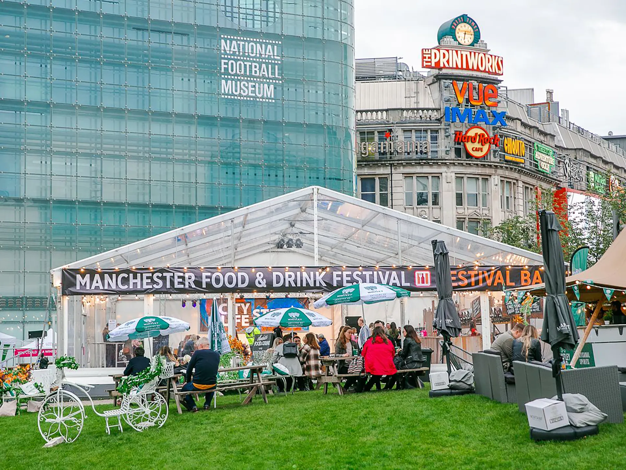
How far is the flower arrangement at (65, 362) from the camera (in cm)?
1332.0
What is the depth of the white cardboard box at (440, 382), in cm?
1345.3
